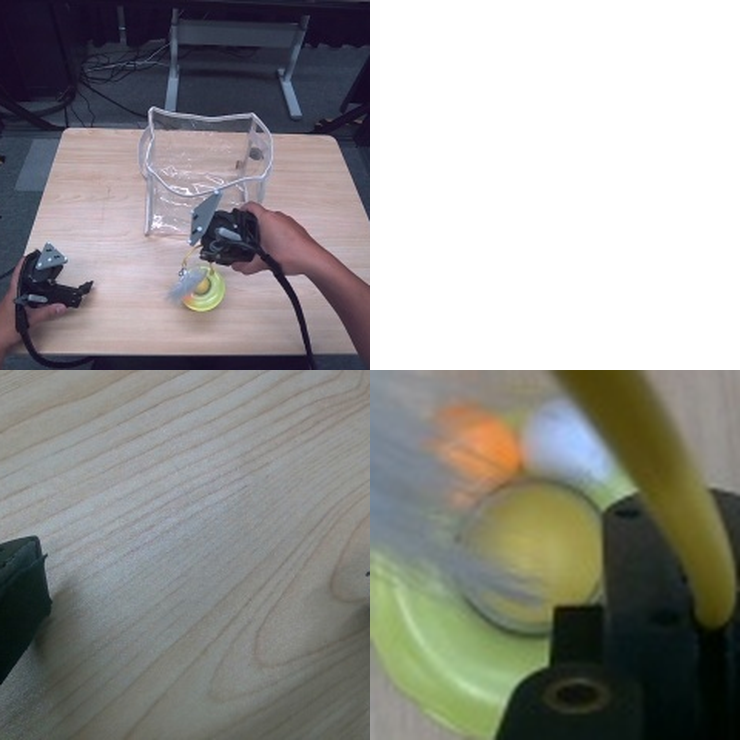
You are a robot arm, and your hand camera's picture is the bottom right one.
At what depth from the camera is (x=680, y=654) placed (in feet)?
0.265

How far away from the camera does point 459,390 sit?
0.263m

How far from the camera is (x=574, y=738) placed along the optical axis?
0.224 feet

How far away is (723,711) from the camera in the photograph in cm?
8.3

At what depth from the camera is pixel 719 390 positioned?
266mm
